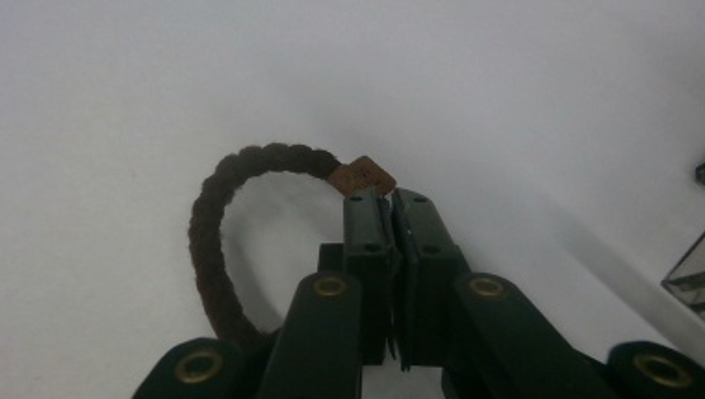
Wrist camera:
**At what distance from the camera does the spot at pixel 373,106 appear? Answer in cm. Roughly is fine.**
About 15 cm.

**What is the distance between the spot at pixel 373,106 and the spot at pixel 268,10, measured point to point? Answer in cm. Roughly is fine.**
About 7 cm.

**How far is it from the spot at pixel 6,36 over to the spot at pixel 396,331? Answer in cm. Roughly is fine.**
About 19 cm.

